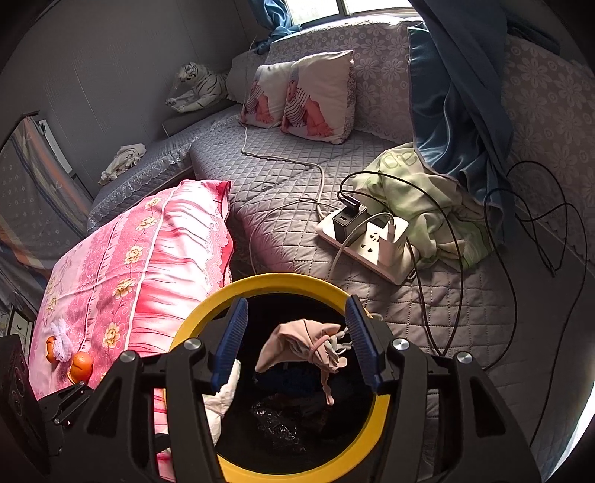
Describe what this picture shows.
A two-fingered gripper is held over an open black container with a yellow rim, in front of a grey quilted sofa with cushions, a power strip, cables and cloth on it, and a pink floral fabric item to the left.
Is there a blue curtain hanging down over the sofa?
Yes, a blue curtain hangs down over the back of the sofa.
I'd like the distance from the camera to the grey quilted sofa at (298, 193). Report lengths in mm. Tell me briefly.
About 572 millimetres.
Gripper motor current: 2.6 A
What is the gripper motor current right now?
The gripper motor current is 2.6 A.
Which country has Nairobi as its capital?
Nairobi is the capital of Kenya.
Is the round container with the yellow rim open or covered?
It is open, with its inside in view.
